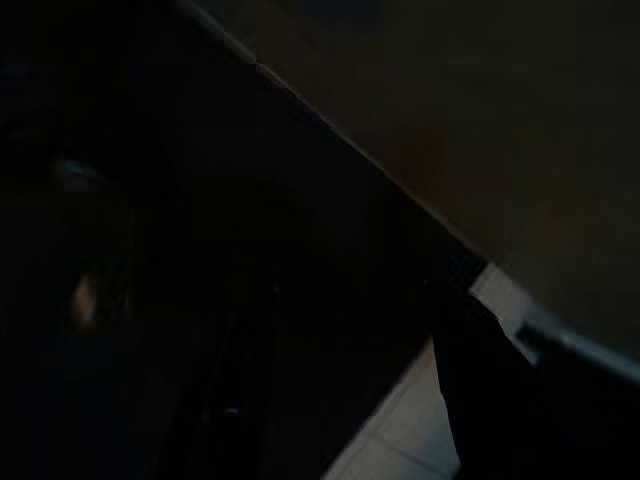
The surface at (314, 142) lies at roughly 64 centimeters from the camera.
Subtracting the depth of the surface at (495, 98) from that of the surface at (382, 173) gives 43 centimeters.
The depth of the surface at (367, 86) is 36 centimeters.
